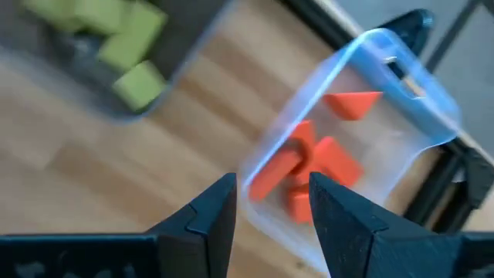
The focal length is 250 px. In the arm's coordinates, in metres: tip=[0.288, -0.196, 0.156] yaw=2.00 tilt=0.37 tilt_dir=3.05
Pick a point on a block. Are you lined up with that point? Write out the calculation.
Block: pixel (124, 49)
Going straight down, the gripper lands at: (233, 151)
Gap right in the picture ≈ -0.100 m
Gap up in the picture ≈ 0.094 m
Picture right, in the arm's axes = (cos(yaw), sin(yaw)) = (cos(2.00), sin(2.00)) = (-0.416, 0.909)
Picture up, in the arm's axes = (-sin(yaw), cos(yaw)) = (-0.909, -0.416)
Move = gap right · picture right + gap up · picture up = -0.100 · (-0.416, 0.909) + 0.094 · (-0.909, -0.416) = (-0.044, -0.130) m
Target = tip + move = (0.288, -0.196) + (-0.044, -0.130) = (0.244, -0.326) m
Distance to move = √((-0.044)² + (-0.130)²) = 0.137 m
Lined up (within 0.02 m)? 0.137 ≥ 0.02, so no
